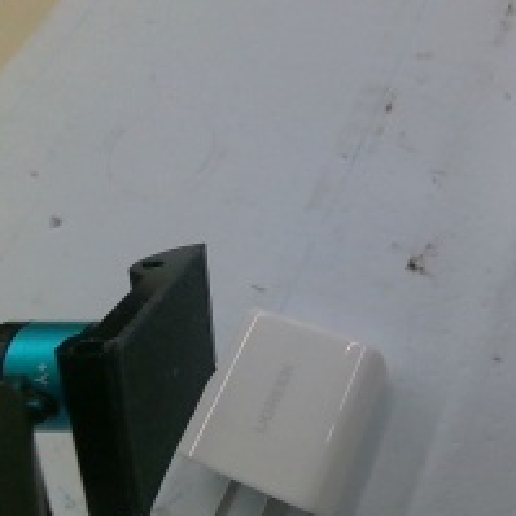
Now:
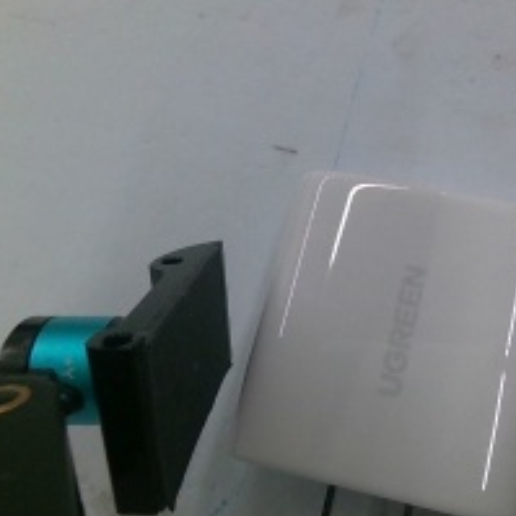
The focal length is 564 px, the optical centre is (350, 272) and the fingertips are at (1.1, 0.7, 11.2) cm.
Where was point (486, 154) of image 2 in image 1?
[374, 304]
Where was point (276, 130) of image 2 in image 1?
[255, 276]
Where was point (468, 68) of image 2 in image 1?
[375, 250]
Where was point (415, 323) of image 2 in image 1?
[282, 395]
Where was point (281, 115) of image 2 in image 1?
[260, 267]
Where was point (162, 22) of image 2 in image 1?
[204, 203]
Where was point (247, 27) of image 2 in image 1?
[252, 211]
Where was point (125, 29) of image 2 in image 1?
[183, 206]
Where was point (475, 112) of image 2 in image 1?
[373, 278]
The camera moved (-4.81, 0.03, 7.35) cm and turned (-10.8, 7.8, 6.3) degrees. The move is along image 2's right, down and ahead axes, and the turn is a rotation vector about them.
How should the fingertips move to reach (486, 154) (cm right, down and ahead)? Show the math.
Same point in image 1: (374, 304)
Lens distortion: small
Corrected for the turn = (374, 304) rotated by (10.8, -7.8, -6.3) degrees = (294, 199)
Parallax in x = 294 - 486 = -192 px
Pixels from centre = 294 - 350 = -56 px
Depth = (focal length · move right - pixels from centre · move ahead) / parallax = (564 · (-4.81) - (-56) · 7.35) / (-192) = (-2712.84 - (-411.6)) / (-192) = -2301.24 / (-192) = 12.0 cm
Right of the camera = (x - centre x) · depth / focal length = (486 - 350) · 12.0 / 564 = 2.9 cm
Down from the camera = (y - centre y) · depth / focal length = (154 - 272) · 12.0 / 564 = -2.5 cm
Offset = (right, down, depth) - fingertips = (2.9, -2.5, 12.0) - (1.1, 0.7, 11.2) = (1.8, -3.2, 0.8) cm
If I closed now, would that point be between the fingertips? no
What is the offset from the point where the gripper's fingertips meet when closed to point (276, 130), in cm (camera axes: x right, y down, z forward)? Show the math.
Same point in image 1: (255, 276)
Lens distortion: small
Corrected for the turn = (255, 276) rotated by (10.8, -7.8, -6.3) degrees = (167, 182)
Parallax in x = 167 - 276 = -109 px
Pixels from centre = 167 - 350 = -183 px
Depth = (focal length · move right - pixels from centre · move ahead) / parallax = (564 · (-4.81) - (-183) · 7.35) / (-109) = (-2712.84 - (-1345.05)) / (-109) = -1367.79 / (-109) = 12.5 cm
Right of the camera = (x - centre x) · depth / focal length = (276 - 350) · 12.5 / 564 = -1.6 cm
Down from the camera = (y - centre y) · depth / focal length = (130 - 272) · 12.5 / 564 = -3.1 cm
Offset = (right, down, depth) - fingertips = (-1.6, -3.1, 12.5) - (1.1, 0.7, 11.2) = (-2.7, -3.8, 1.3) cm
If I closed now, would that point be between the fingertips? no
